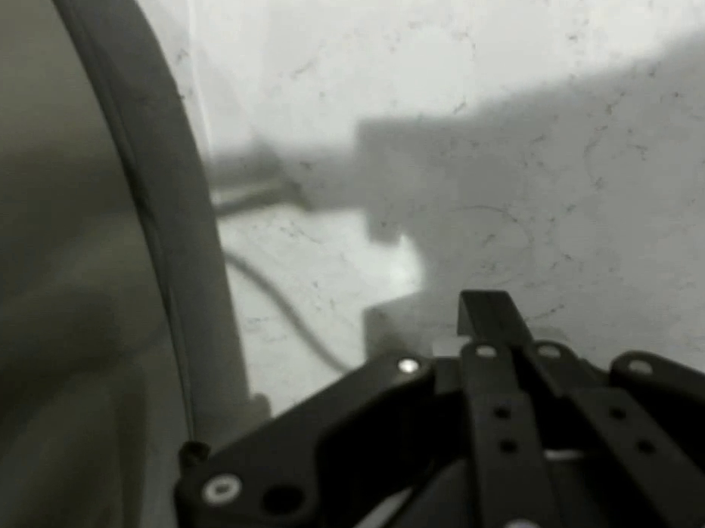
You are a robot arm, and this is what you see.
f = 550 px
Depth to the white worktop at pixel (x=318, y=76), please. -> 7.1 inches
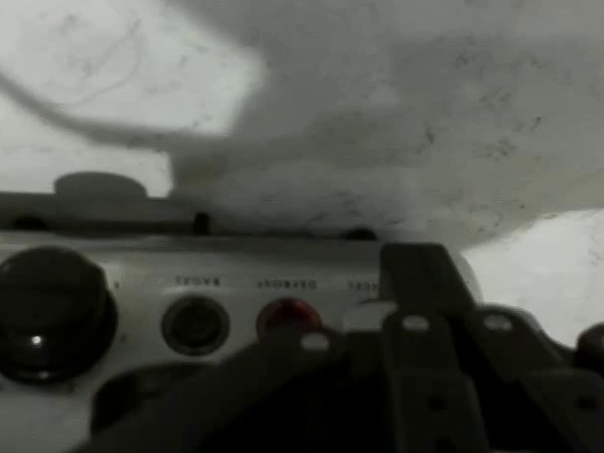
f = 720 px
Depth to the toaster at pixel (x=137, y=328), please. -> 6.7 inches
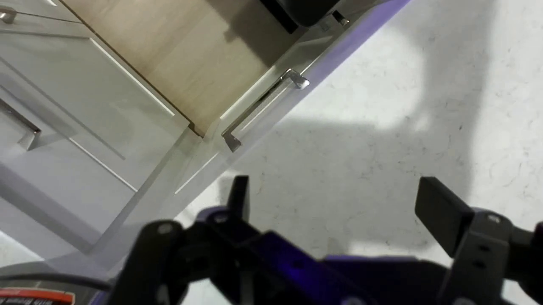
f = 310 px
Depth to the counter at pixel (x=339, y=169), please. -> 12.4 inches
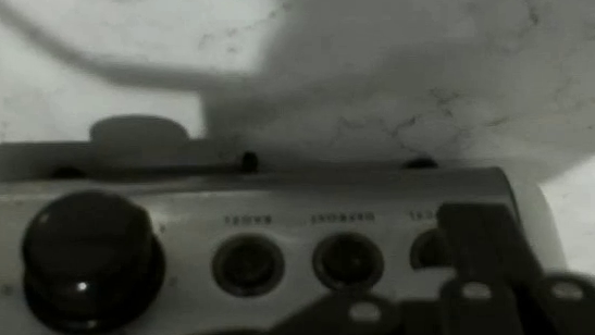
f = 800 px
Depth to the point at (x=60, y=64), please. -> 7.4 inches
